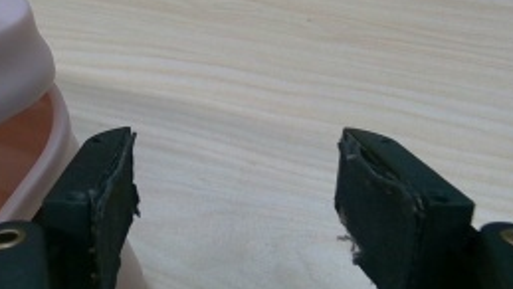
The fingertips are 11.0 centimetres off the work surface.
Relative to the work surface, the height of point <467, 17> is 0.0 centimetres.
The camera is 20.5 centimetres above the work surface.
